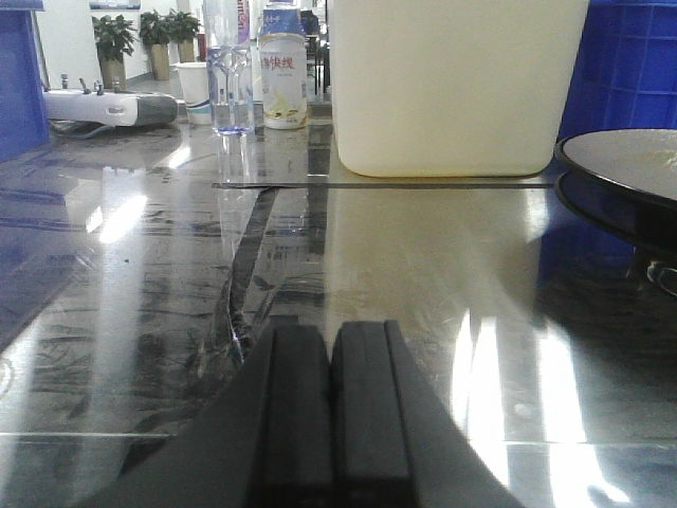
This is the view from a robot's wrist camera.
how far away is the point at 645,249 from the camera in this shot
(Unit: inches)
Somewhere near 10.8 in.
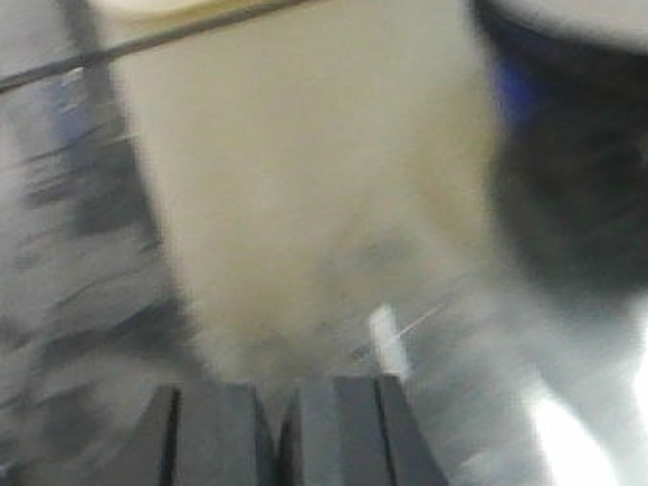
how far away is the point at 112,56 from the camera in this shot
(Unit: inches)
Somewhere near 18.9 in.
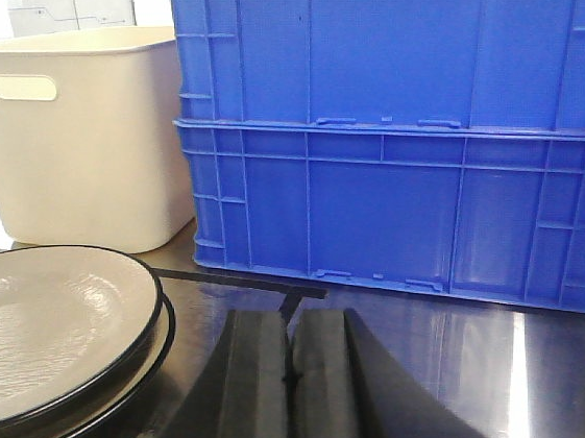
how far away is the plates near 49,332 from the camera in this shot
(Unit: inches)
Somewhere near 15.8 in.
